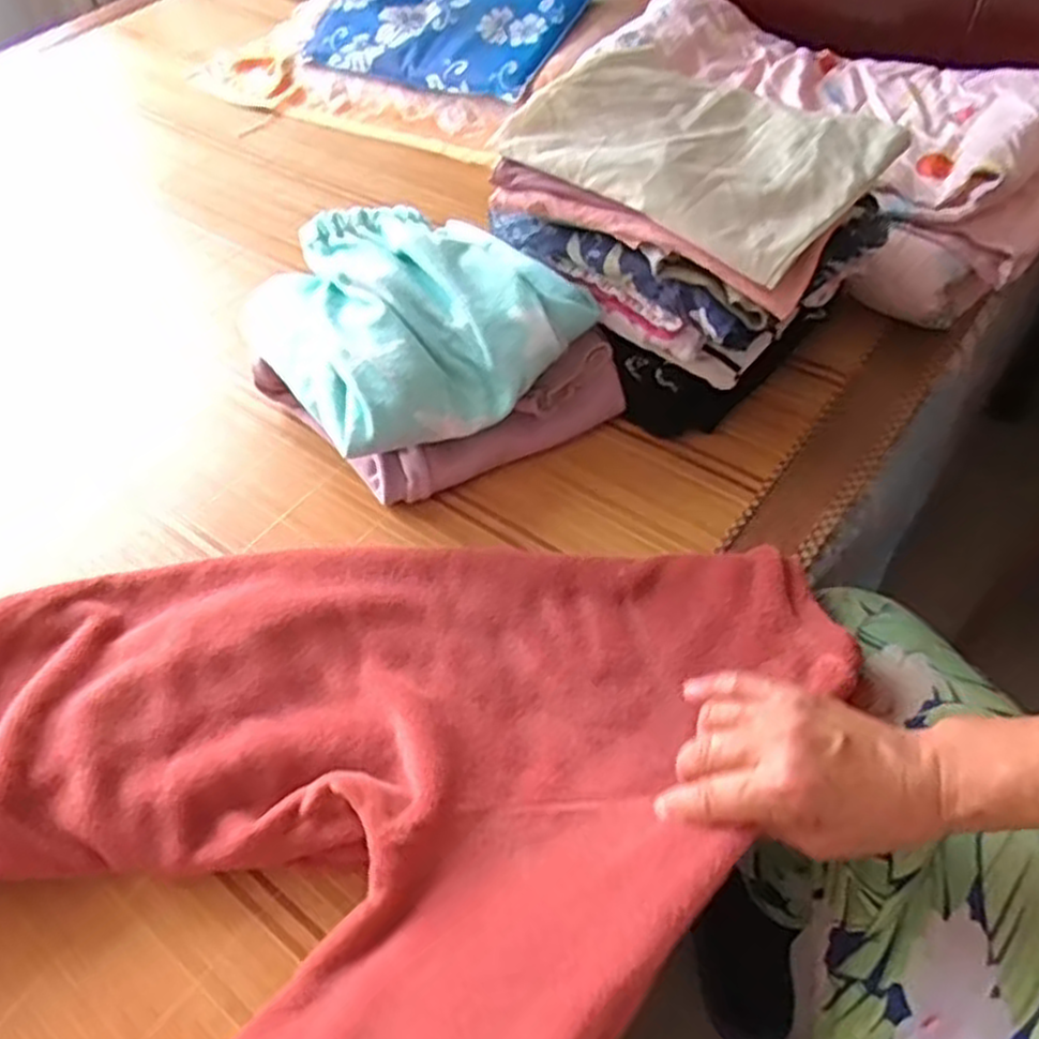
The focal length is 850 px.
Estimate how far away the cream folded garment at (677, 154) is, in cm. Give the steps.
Endpoints: (497, 151), (907, 132)
Real size ≈ 31.3 cm
Size in pixels = √((907 - 497)² + (151 - 132)²) = 410 px
Distance from the camera = focal length · real size / size in pixels = 850 · 31.3 / 410 = 64.9 cm
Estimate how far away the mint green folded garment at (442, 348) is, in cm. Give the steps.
Endpoints: (534, 259), (344, 458)
Real size ≈ 23.3 cm
Size in pixels = √((534 - 344)² + (458 - 259)²) = 275 px
Distance from the camera = focal length · real size / size in pixels = 850 · 23.3 / 275 = 72.0 cm
